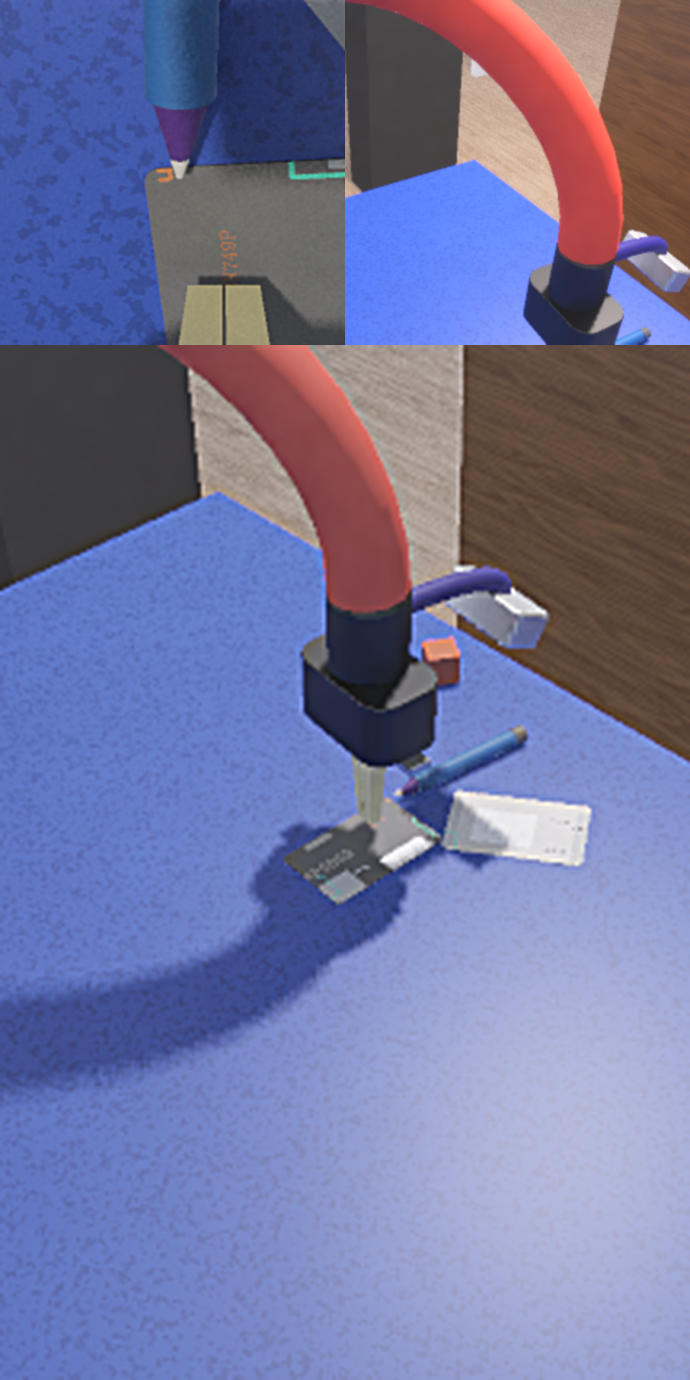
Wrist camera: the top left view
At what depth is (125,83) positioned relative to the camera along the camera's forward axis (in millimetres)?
120

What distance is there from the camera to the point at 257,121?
121mm

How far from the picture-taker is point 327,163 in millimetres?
123

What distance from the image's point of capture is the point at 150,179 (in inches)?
5.05

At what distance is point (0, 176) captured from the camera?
132mm

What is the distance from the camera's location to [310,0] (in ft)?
0.355

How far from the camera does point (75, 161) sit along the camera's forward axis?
12.9 centimetres
